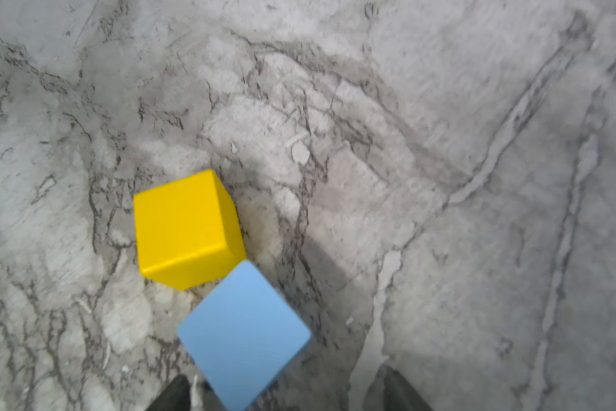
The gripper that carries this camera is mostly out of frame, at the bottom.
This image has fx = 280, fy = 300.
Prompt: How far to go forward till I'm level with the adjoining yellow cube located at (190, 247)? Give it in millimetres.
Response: roughly 19 millimetres

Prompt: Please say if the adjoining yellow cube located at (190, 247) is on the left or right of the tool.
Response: left

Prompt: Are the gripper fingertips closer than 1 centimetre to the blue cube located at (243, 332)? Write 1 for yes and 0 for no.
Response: 0

